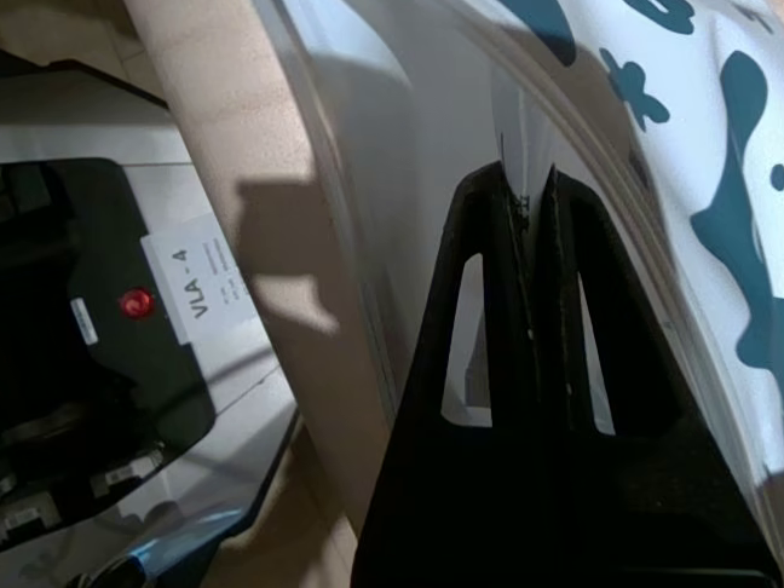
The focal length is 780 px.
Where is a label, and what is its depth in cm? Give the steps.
Position in the image: (197, 277)
Endpoints: (179, 226), (221, 334)
Size in pixels = sqrt((221 - 179)**2 + (334 - 226)**2) = 116 px
True size ~ 10.4 cm
Distance = focal length * true size / size in pixels = 780 * 10.4 / 116 = 69.9 cm
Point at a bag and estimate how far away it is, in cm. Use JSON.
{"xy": [520, 19], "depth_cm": 11.4}
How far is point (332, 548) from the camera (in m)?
0.981
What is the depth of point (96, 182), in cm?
68.9
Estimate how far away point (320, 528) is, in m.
0.975
